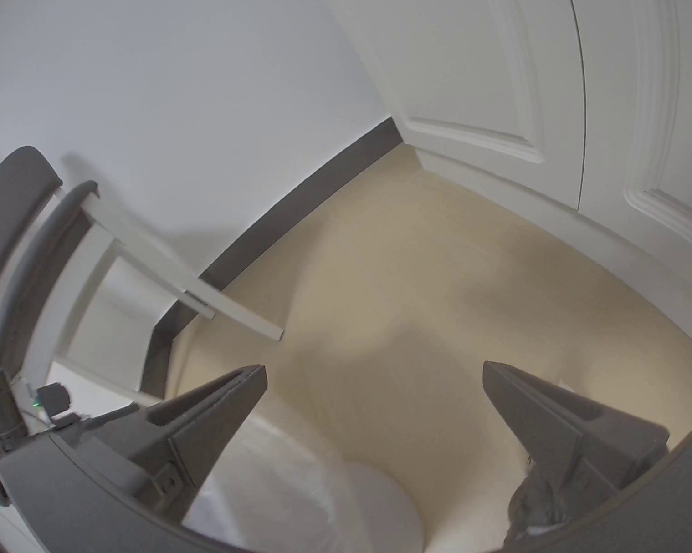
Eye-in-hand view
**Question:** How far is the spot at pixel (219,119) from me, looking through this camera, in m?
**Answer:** 0.485

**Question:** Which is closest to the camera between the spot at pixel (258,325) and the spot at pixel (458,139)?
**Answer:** spot at pixel (458,139)

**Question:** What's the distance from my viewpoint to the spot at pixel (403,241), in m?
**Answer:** 0.443

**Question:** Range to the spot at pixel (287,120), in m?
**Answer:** 0.541

